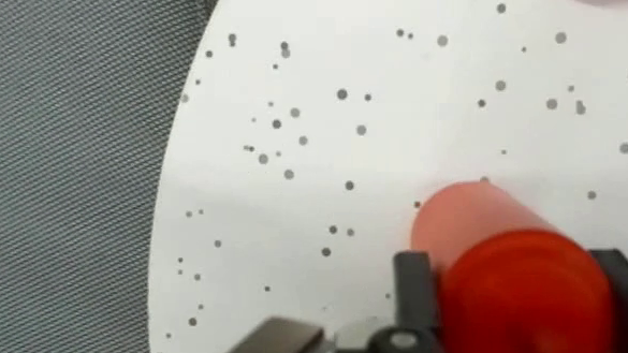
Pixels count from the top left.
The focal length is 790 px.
Say whether the surface at (x=112, y=34) is located less than 200 millimetres from the camera that shot this. Return a boolean.
False
how much further back is the surface at (x=157, y=247) compared to the surface at (x=536, y=104)
I need it in millimeters. Roughly is fine.
35
Looking at this photo, what's the depth of the surface at (x=118, y=156), in millimeters? Roughly is fine.
362
How much distance lies between the surface at (x=334, y=117) and the surface at (x=118, y=156), point to point, in millimeters? Roughly is fine.
148
How far is the surface at (x=604, y=243) from me, looking through this camera, in millimeters? Roughly is fine.
232
So how far away from us is the surface at (x=195, y=171) in this picture, in millimeters? Roughly is fine.
260
Give the depth of the surface at (x=334, y=117) relative to the camera. I need it in millimeters. Roughly is fine.
248
